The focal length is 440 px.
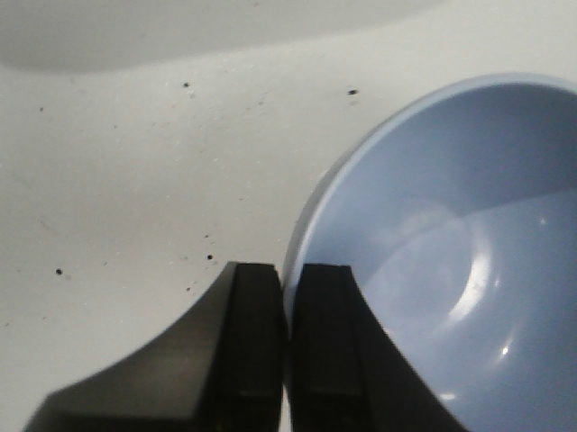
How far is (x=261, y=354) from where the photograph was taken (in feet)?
0.267

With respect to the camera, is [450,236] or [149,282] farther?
[149,282]

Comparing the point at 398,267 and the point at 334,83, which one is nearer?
the point at 398,267

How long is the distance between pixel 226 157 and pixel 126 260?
7.3 centimetres

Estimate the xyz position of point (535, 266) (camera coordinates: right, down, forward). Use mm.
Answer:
(91, 26, 164)

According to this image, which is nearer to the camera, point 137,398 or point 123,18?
point 137,398

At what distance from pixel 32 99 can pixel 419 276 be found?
20.3cm

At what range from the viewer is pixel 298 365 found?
0.260 ft

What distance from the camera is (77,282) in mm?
224

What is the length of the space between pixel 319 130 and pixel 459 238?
89 millimetres

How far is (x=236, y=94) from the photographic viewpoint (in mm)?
223

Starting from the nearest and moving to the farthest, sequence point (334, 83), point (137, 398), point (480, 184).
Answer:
1. point (137, 398)
2. point (480, 184)
3. point (334, 83)

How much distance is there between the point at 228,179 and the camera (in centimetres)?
22.3

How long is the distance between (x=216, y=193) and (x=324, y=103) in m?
0.071

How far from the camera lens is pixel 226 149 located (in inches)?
8.79

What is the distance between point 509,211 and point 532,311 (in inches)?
1.51

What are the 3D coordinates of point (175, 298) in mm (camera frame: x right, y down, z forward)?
(-58, 52, 224)

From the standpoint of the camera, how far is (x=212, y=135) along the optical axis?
0.223 meters

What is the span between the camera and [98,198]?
22.4 cm

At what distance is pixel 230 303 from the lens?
0.095 meters

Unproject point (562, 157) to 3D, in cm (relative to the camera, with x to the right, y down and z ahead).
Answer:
(9.0, -1.3, 14.8)

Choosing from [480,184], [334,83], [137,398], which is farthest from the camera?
[334,83]

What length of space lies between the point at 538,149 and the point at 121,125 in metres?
0.185
